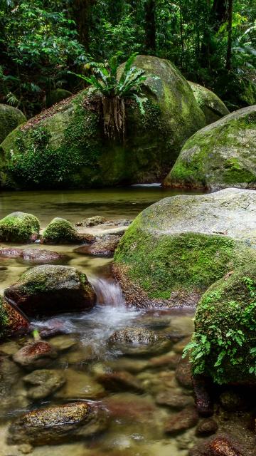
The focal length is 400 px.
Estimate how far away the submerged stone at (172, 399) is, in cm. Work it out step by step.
Edges: (155, 395), (194, 404)
Physical span ≈ 21.1 cm
Apparent span = sqrt((194 - 155)^2 + (404 - 395)^2) = 40 px
Distance = focal length * physical span / apparent span = 400 * 21.1 / 40 = 211.0 cm
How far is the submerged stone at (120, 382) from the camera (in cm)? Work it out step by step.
Edges: (96, 378), (141, 383)
Physical span ≈ 26.5 cm
Apparent span = sqrt((141 - 96)^2 + (383 - 378)^2) = 45 px
Distance = focal length * physical span / apparent span = 400 * 26.5 / 45 = 235.6 cm
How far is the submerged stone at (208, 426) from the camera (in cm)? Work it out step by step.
Edges: (195, 428), (218, 428)
Physical span ≈ 10.2 cm
Apparent span = 218 - 195 = 23 px
Distance = focal length * physical span / apparent span = 400 * 10.2 / 23 = 177.4 cm
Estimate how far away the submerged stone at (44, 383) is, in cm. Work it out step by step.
Edges: (23, 380), (65, 380)
Physical span ≈ 24.5 cm
Apparent span = 65 - 23 = 42 px
Distance = focal length * physical span / apparent span = 400 * 24.5 / 42 = 233.3 cm
